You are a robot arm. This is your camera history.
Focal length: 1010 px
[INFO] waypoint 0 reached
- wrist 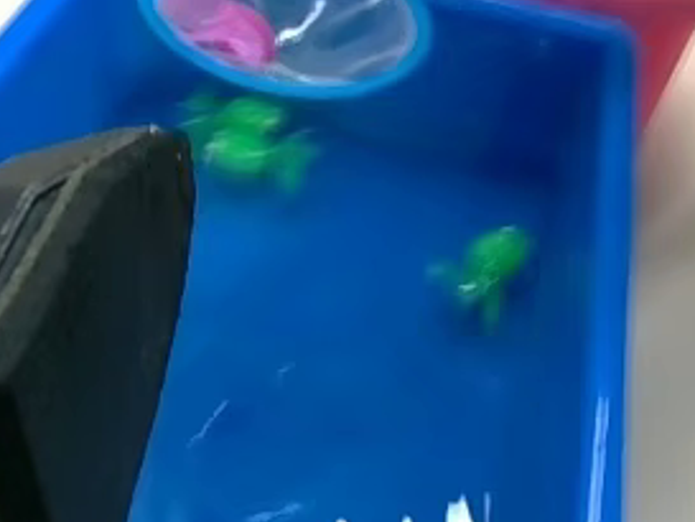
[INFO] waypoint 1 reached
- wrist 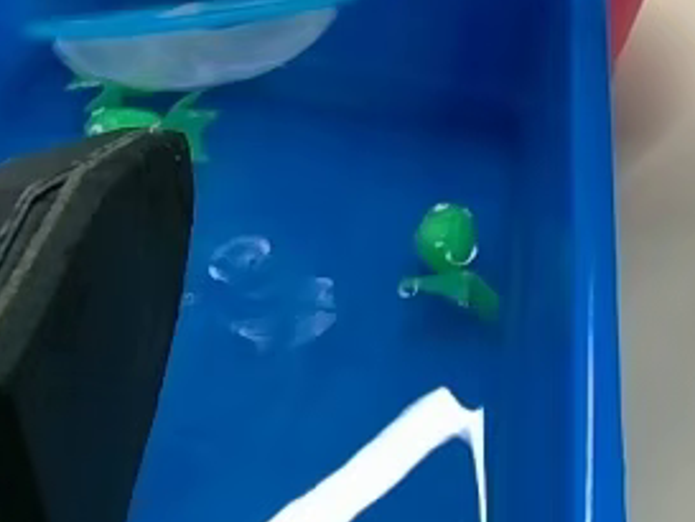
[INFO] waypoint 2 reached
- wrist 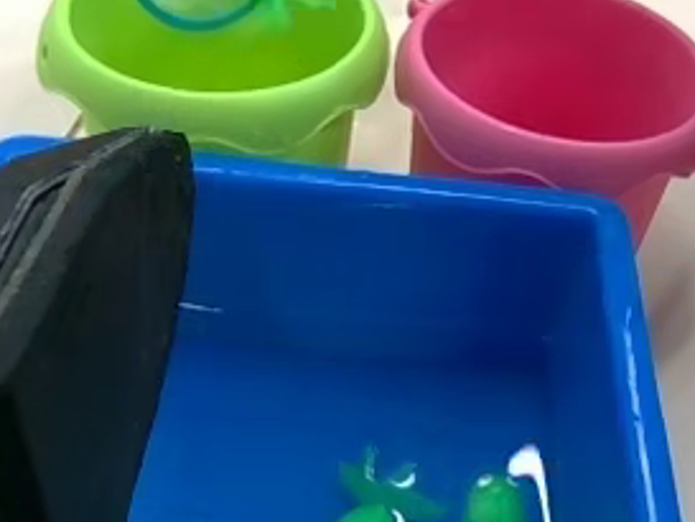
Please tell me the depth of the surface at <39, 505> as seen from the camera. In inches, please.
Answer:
approximately 2.6 inches
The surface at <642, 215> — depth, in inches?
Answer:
approximately 13.3 inches
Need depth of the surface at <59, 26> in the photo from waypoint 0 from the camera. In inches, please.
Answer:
approximately 12.1 inches
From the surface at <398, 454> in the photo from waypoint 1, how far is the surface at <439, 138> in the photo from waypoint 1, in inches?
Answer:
approximately 4.5 inches
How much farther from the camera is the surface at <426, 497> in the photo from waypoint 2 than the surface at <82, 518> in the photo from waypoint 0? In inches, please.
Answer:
8.7 inches
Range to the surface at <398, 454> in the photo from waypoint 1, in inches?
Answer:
approximately 10.1 inches
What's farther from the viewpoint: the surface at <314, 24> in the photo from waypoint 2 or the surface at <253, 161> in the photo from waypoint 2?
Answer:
the surface at <314, 24> in the photo from waypoint 2
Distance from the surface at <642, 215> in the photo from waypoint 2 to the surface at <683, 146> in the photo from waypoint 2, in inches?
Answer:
approximately 1.2 inches
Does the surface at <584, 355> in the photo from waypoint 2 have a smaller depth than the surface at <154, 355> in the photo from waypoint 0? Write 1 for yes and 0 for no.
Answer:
0
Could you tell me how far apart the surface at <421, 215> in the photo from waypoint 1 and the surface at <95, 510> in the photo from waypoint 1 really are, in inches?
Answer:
approximately 9.3 inches
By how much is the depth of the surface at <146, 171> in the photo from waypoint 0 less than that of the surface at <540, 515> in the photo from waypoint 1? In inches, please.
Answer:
4.9 inches
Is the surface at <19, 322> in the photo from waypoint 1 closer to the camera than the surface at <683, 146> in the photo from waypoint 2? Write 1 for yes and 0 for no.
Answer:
1
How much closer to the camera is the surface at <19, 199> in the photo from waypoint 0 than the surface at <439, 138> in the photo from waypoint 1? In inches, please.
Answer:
10.0 inches
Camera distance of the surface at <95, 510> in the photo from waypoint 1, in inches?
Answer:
approximately 2.9 inches
